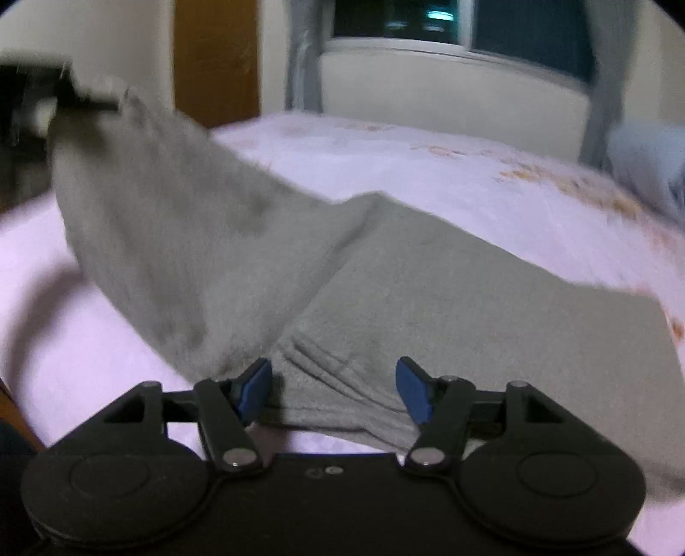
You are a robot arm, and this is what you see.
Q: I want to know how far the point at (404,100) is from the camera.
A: The camera sees the point at (404,100) at a depth of 148 centimetres.
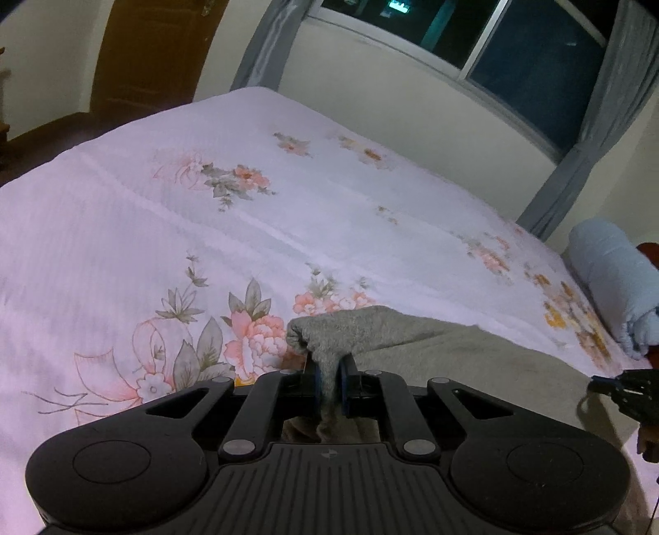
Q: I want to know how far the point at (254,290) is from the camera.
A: The camera sees the point at (254,290) at a depth of 27 centimetres.
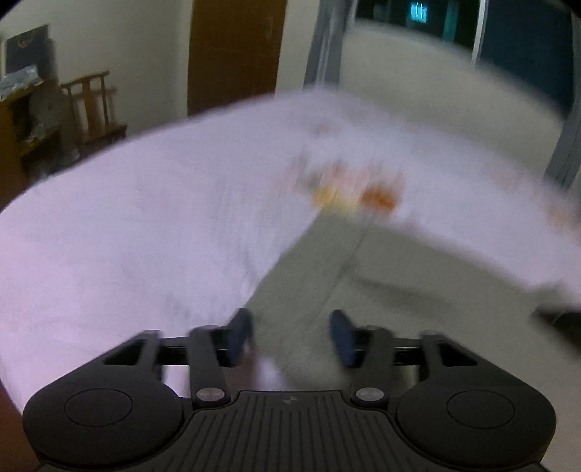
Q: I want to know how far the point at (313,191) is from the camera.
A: The camera sees the point at (313,191) at a depth of 33 centimetres.
